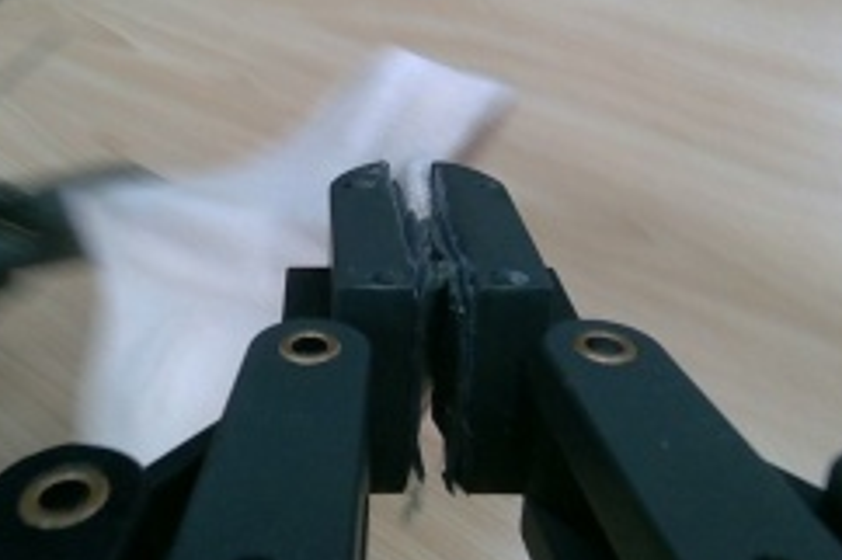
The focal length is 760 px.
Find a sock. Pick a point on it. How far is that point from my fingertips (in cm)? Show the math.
Where the fingertips would meet: pixel (409, 231), depth ≈ 11.2 cm
Sock: pixel (207, 276), depth ≈ 29.2 cm
Ahead = object depth − fingertip depth = 29.2 − 11.2 = 18.0 cm
Right of the fingertips ≈ -6.4 cm
Down from the fingertips ≈ 2.8 cm
Total distance = √(ahead² + right² + down²) = √(18.0² + (-6.4)² + 2.8²) = 19.3 cm
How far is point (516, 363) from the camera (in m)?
0.07
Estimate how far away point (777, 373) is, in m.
0.23
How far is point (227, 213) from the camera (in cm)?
31.1
